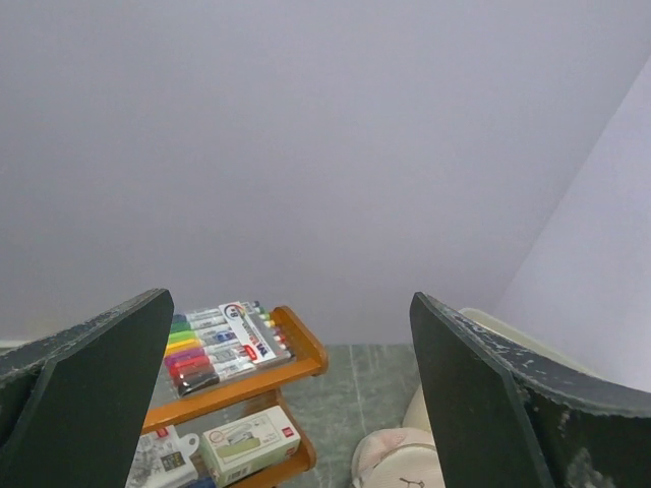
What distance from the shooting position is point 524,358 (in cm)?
9.0

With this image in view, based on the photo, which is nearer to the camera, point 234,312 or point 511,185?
point 234,312

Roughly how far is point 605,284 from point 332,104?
65.5cm

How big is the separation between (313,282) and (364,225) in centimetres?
15.7

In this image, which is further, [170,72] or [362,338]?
[362,338]

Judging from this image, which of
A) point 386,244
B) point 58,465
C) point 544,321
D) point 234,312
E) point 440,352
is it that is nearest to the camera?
point 58,465

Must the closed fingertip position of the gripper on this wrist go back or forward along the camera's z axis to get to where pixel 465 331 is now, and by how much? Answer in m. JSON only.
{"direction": "back", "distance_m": 0.044}

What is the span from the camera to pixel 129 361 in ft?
0.368

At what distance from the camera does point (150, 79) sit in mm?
601

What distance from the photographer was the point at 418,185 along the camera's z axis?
85.2cm

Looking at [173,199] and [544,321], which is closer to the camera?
[173,199]

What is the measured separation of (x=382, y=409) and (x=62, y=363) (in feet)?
2.853

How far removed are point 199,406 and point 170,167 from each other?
0.401 meters

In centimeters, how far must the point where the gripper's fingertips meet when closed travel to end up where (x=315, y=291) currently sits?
77.3

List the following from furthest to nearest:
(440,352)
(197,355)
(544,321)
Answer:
(544,321), (197,355), (440,352)

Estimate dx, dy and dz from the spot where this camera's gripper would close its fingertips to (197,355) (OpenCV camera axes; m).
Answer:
(-0.123, 0.099, 0.308)

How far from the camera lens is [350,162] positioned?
0.777 metres

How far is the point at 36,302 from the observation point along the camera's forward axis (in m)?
0.728

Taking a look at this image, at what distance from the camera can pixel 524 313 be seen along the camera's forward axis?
105.8 centimetres

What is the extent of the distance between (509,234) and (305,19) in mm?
659

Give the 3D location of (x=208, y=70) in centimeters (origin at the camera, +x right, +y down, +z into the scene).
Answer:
(-16.7, -24.7, 61.8)

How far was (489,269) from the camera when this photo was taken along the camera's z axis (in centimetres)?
105.5

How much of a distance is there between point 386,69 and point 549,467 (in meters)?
0.712

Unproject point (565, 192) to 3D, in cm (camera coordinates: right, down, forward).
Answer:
(52.8, -11.3, 98.5)

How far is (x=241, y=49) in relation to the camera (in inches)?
24.33

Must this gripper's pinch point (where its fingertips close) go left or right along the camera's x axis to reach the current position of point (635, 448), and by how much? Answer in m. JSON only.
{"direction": "right", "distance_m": 0.048}

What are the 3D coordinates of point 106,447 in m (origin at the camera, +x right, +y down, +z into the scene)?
(-0.051, 0.048, 0.099)
